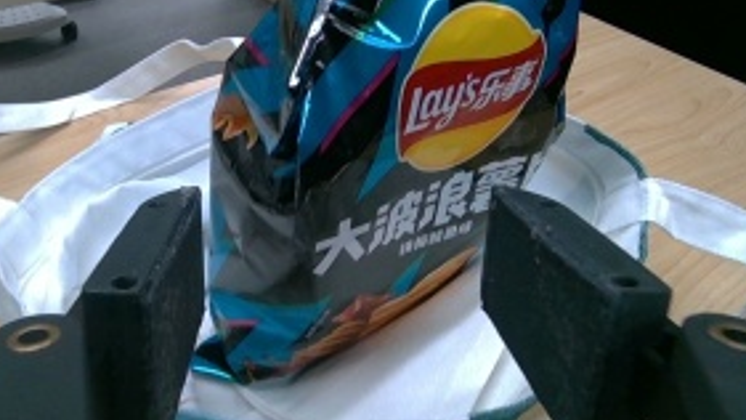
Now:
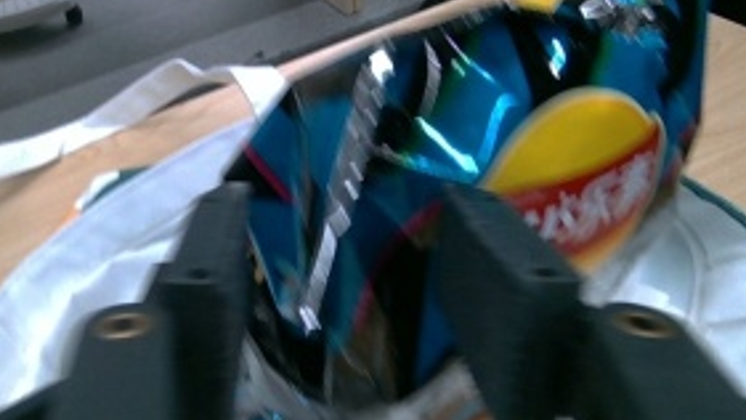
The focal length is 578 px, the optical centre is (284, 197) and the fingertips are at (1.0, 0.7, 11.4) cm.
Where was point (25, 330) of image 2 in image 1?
[49, 227]
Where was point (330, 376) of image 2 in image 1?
[298, 190]
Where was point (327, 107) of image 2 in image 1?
out of view
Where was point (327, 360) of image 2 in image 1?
[297, 176]
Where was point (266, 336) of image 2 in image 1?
[252, 179]
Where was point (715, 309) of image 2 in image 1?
[606, 224]
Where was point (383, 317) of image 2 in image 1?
[340, 151]
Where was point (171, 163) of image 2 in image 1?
[175, 108]
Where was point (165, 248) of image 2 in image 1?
[165, 182]
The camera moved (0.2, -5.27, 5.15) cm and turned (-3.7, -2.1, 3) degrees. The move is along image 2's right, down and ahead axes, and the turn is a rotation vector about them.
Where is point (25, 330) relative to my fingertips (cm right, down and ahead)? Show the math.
In image 1: (49, 227)
Lens distortion: small
Without the rotation = (49, 227) rotated by (3.7, 2.1, -3) degrees = (75, 201)
Shift in y = 201 - 330 = -129 px
Pixels from centre = 201 - 197 = 4 px
Depth = (focal length * move down - pixels from centre * move ahead) / shift = (578 * (-5.27) - 4 * 5.15) / (-129) = (-3046.06 - 20.6) / (-129) = -3066.66 / (-129) = 23.8 cm
Right of the camera = (x - centre x) * depth / focal length = (25 - 284) * 23.8 / 578 = -10.7 cm
Down from the camera = (y - centre y) * depth / focal length = (330 - 197) * 23.8 / 578 = 5.5 cm
From the fingertips = (right, down, depth) - fingertips = (-10.7, 5.5, 23.8) - (1.0, 0.7, 11.4) = (-11.7, 4.8, 12.4) cm
Between the fingers? no
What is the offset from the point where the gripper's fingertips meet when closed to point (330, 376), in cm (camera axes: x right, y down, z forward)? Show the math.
In image 1: (298, 190)
Lens distortion: small
Without the rotation = (298, 190) rotated by (3.7, 2.1, -3) degrees = (318, 151)
Shift in y = 151 - 376 = -225 px
Pixels from centre = 151 - 197 = -46 px
Depth = (focal length * move down - pixels from centre * move ahead) / shift = (578 * (-5.27) - (-46) * 5.15) / (-225) = (-3046.06 - (-236.9)) / (-225) = -2809.16 / (-225) = 12.5 cm
Right of the camera = (x - centre x) * depth / focal length = (330 - 284) * 12.5 / 578 = 1.0 cm
Down from the camera = (y - centre y) * depth / focal length = (376 - 197) * 12.5 / 578 = 3.9 cm
From the fingertips = (right, down, depth) - fingertips = (1.0, 3.9, 12.5) - (1.0, 0.7, 11.4) = (0.0, 3.2, 1.1) cm
Between the fingers? no
